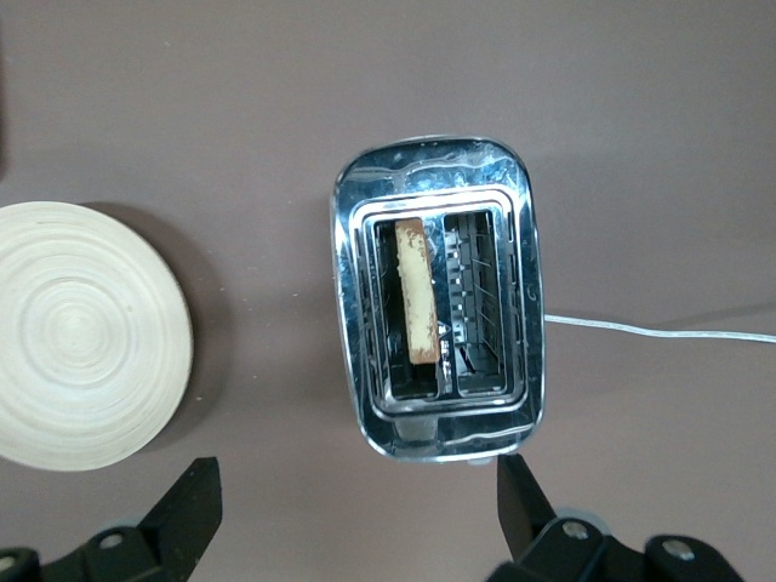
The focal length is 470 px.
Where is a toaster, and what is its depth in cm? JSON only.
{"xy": [439, 304], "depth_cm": 35.7}
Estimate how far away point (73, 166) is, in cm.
53.1
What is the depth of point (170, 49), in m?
0.51
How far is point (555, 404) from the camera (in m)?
0.55
